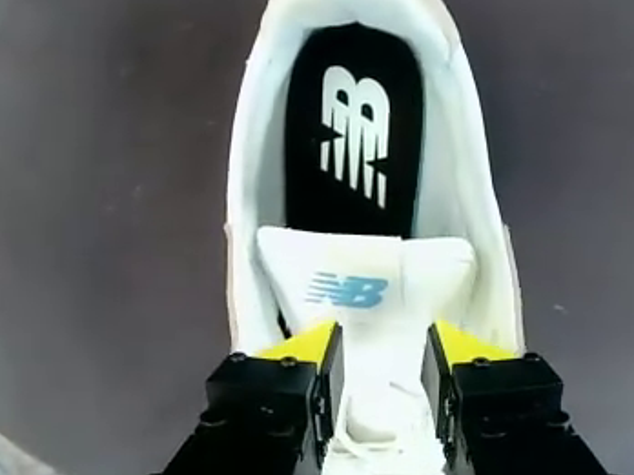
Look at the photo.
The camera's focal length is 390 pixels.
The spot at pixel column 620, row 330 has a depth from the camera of 20.3 cm.
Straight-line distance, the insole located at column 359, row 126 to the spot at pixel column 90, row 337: 26.9 cm.
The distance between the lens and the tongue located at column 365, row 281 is 10.9 cm.
